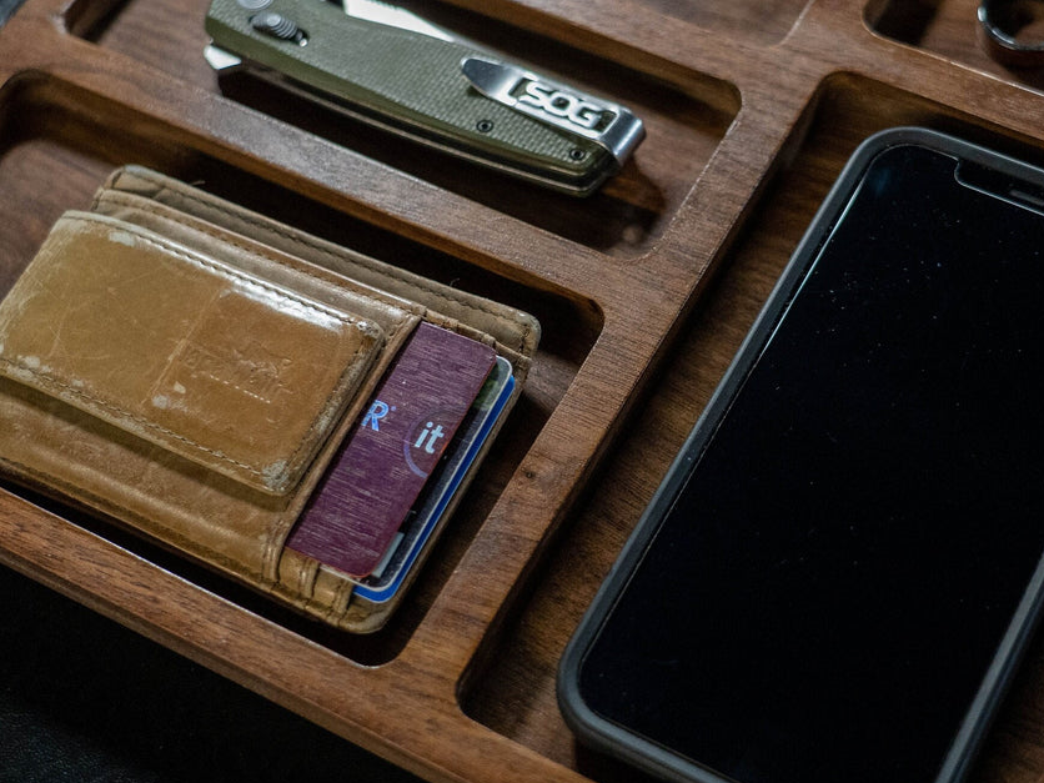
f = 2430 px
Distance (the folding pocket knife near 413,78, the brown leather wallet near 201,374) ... 0.084 metres
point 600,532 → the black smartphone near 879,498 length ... 0.055 metres
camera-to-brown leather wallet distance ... 0.466 metres
